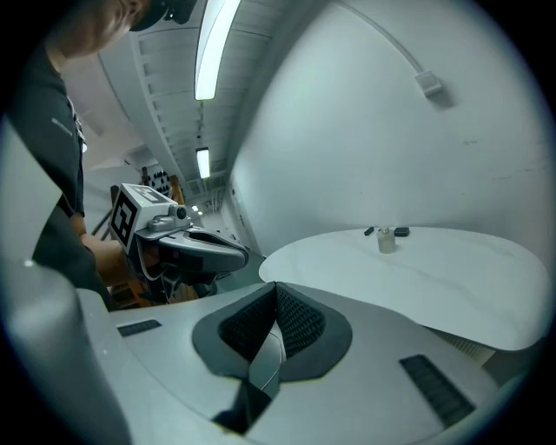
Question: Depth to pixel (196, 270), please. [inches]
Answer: Roughly 5.2 inches

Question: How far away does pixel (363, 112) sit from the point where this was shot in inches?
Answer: Roughly 18.8 inches

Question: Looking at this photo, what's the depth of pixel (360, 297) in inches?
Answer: Roughly 11.7 inches

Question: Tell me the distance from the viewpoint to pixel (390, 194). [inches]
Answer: Roughly 21.3 inches

